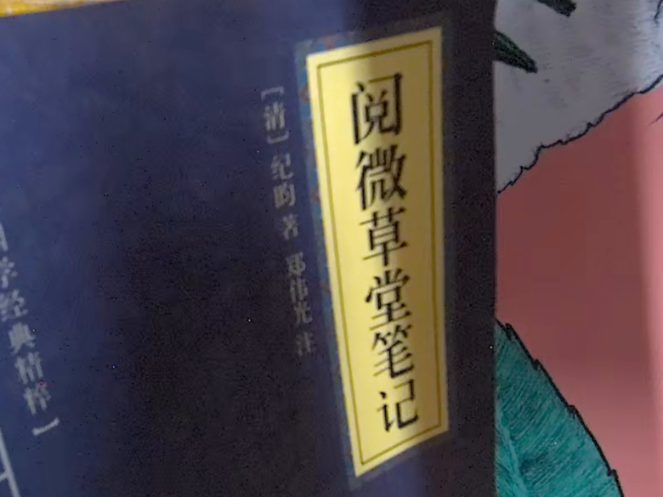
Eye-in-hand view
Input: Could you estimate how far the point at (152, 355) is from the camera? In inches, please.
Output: 3.9 in
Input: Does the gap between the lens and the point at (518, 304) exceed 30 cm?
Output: yes
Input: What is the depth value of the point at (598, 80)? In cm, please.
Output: 34.9 cm
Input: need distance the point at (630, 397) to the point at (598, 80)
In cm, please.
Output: 16.6 cm
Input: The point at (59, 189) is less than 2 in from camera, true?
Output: no
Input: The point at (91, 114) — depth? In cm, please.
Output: 9.1 cm
